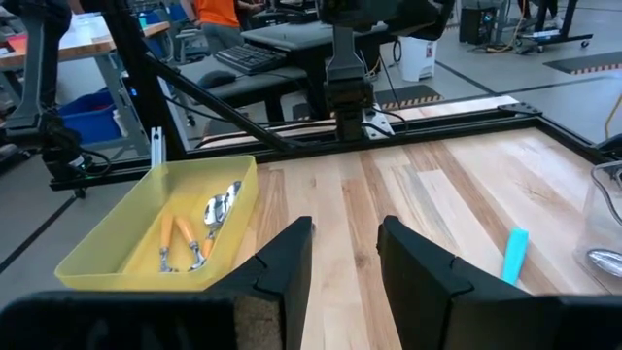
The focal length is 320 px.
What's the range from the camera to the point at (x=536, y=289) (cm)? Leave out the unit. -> 33.0
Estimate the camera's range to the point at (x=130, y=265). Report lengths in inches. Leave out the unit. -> 17.3
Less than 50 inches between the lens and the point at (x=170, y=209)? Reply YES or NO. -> YES
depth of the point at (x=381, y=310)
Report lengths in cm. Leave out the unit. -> 33.6
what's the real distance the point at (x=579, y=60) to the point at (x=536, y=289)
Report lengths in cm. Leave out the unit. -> 423.3
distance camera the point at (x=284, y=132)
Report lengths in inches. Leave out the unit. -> 29.6
